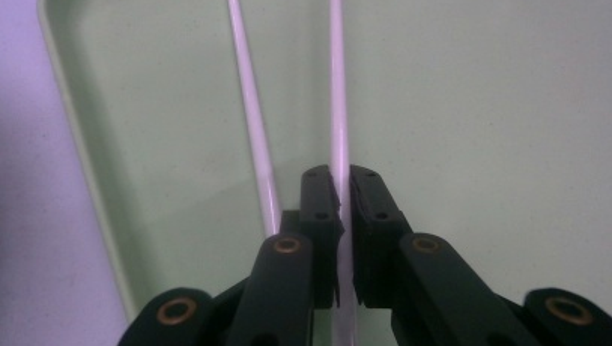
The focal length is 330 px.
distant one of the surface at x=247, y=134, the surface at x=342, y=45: The surface at x=342, y=45
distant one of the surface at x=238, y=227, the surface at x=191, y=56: The surface at x=191, y=56
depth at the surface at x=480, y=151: 5.2 inches
